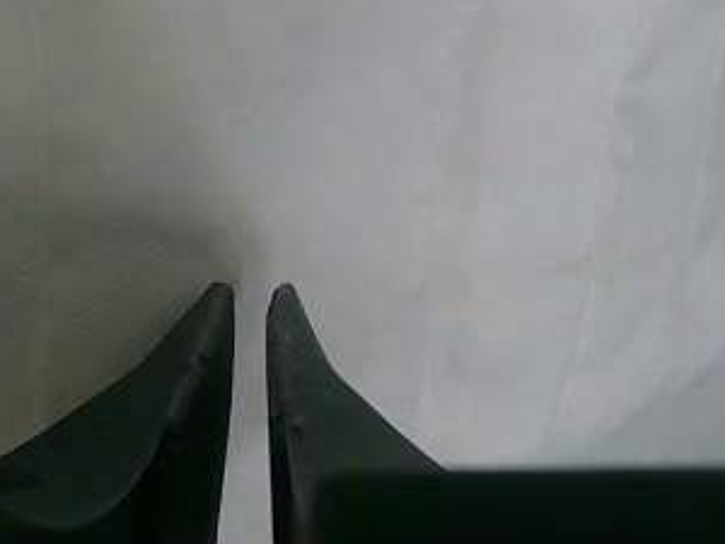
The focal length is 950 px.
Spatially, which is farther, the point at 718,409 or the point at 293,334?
the point at 718,409

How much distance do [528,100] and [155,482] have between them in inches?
5.31

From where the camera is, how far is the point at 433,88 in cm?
17.3

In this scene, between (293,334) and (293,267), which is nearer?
(293,334)

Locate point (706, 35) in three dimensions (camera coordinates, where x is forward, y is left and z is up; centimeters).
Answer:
(22.8, -8.1, 5.6)

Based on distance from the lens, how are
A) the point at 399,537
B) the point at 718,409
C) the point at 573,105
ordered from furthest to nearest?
the point at 718,409
the point at 573,105
the point at 399,537

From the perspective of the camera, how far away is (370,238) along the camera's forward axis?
0.594ft

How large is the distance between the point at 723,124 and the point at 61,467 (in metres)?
0.217

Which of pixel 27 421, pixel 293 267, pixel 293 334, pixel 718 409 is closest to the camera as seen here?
pixel 293 334

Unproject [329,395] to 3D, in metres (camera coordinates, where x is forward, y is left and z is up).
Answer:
(0.100, 0.004, -0.013)

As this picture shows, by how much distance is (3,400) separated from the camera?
0.146m

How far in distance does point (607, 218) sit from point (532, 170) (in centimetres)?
3.6

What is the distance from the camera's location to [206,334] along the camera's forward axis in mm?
121

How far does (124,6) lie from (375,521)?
0.359ft

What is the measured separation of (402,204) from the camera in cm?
18.2

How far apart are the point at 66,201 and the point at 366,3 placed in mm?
58

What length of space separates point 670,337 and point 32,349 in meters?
0.197

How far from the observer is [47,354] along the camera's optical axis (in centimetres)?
14.7

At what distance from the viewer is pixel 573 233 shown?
224 mm

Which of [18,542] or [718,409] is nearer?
[18,542]

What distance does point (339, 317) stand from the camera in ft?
0.615

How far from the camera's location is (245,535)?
0.703 feet

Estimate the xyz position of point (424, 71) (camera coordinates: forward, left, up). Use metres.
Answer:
(0.170, -0.011, 0.036)
